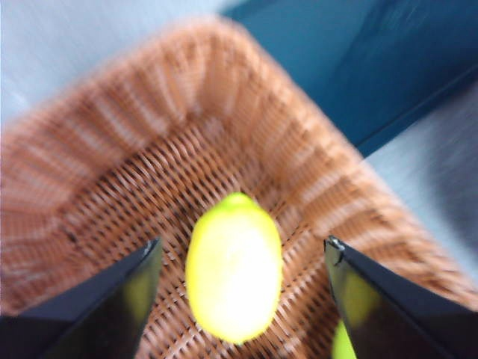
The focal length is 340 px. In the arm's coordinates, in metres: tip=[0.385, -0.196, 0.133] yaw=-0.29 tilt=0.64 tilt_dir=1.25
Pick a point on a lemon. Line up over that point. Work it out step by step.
Lemon: at (234, 256)
Spot straight below the gripper: (244, 266)
Offset right in the image ≈ -0.005 m
Offset up in the image ≈ 0.005 m
Image right, in the arm's axes = (cos(yaw), sin(yaw)) = (cos(-0.29), sin(-0.29)) = (0.958, -0.286)
Image up, in the arm's axes = (-sin(yaw), cos(yaw)) = (0.286, 0.958)
Move = offset right * image right + offset up * image up = -0.005 * (0.958, -0.286) + 0.005 * (0.286, 0.958) = (-0.003, 0.006) m
New position = tip + move = (0.385, -0.196) + (-0.003, 0.006) = (0.382, -0.190) m
Distance to move = sqrt((-0.003)^2 + 0.006^2) = 0.007 m
Lined up before moving (within 0.02 m)? 0.007 < 0.02, so yes
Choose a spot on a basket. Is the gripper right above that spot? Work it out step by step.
Basket: at (195, 119)
Spot straight below the gripper: (244, 266)
Offset right in the image ≈ -0.036 m
Offset up in the image ≈ 0.110 m
Image right, in the arm's axes = (cos(yaw), sin(yaw)) = (cos(-0.29), sin(-0.29)) = (0.958, -0.286)
Image up, in the arm's axes = (-sin(yaw), cos(yaw)) = (0.286, 0.958)
Move = offset right * image right + offset up * image up = -0.036 * (0.958, -0.286) + 0.110 * (0.286, 0.958) = (-0.003, 0.116) m
New position = tip + move = (0.385, -0.196) + (-0.003, 0.116) = (0.382, -0.080) m
Distance to move = sqrt((-0.003)^2 + 0.116^2) = 0.116 m
Lined up (within 0.02 m)? 0.116 >= 0.02, so no
